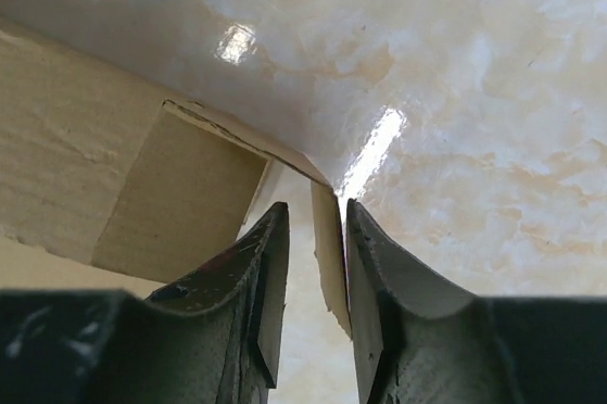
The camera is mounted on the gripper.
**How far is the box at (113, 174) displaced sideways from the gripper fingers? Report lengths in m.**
left: 0.055

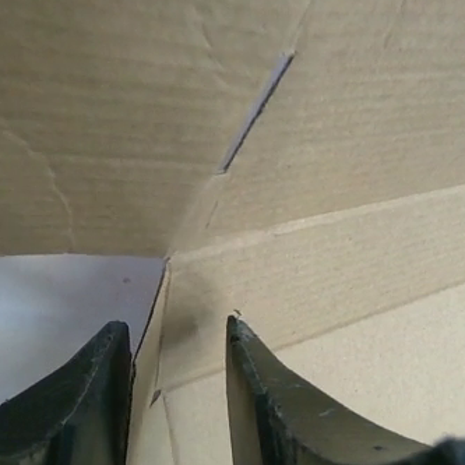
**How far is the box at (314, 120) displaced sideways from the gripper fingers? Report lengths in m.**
right: 0.034

